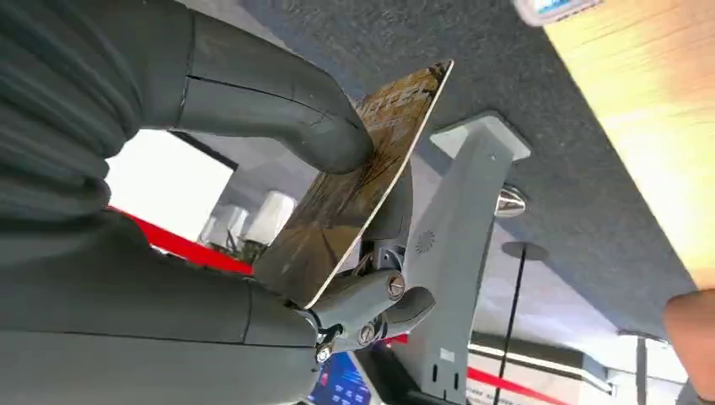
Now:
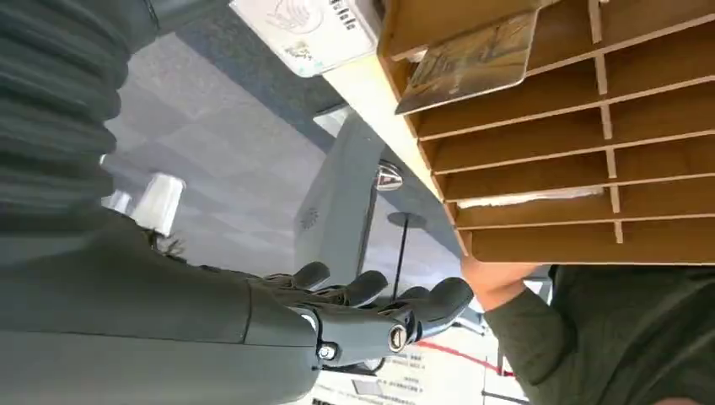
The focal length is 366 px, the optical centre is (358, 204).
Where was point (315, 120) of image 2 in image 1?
[432, 139]
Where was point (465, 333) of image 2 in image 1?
[587, 388]
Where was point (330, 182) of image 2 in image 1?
[449, 204]
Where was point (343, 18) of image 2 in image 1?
out of view
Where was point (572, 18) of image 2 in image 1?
out of view
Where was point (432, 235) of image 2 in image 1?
[554, 270]
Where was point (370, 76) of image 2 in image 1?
[637, 24]
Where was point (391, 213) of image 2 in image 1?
[507, 243]
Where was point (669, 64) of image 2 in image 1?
out of view
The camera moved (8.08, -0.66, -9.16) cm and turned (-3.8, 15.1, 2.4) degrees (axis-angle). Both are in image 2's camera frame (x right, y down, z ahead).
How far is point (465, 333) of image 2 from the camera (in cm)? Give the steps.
Match in image 1: (587, 388)
Lens distortion: small
Without the rotation = (587, 388) rotated by (3.8, -15.1, -2.4) degrees = (471, 333)
Disparity in x = 471 - 465 = 6 px, too small to triangulate
Depth by eye ≈ 533.6 cm
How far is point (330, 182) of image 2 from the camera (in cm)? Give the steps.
Match in image 1: (449, 204)
Lens distortion: small
Without the rotation = (449, 204) rotated by (3.8, -15.1, -2.4) degrees = (350, 178)
Disparity in x = 350 - 330 = 20 px
Pixels from centre = 350 - 358 = -8 px
Depth = (focal length · move right - pixels from centre · move ahead) / disparity = (366 · 8.08 - (-8) · (-9.16)) / 20 = (2957.28 - 73.28) / 20 = 2884 / 20 = 144.2 cm
